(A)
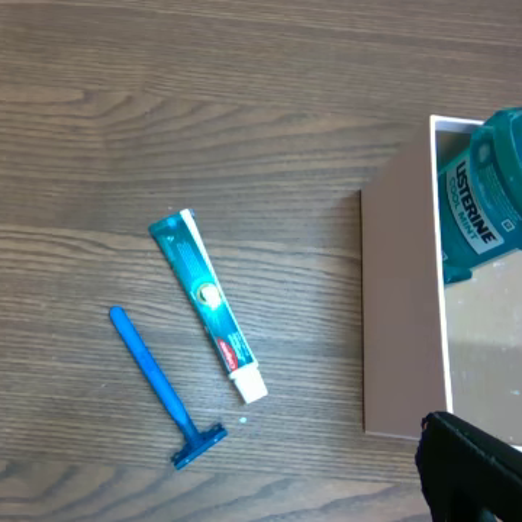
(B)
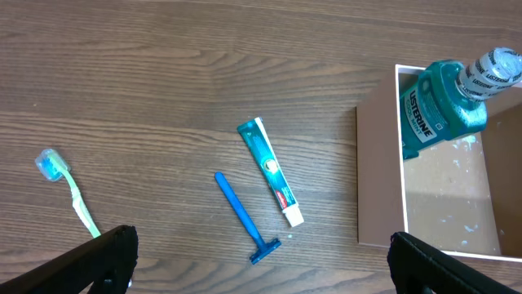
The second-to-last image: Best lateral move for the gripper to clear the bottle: left.
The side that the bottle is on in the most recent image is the right.
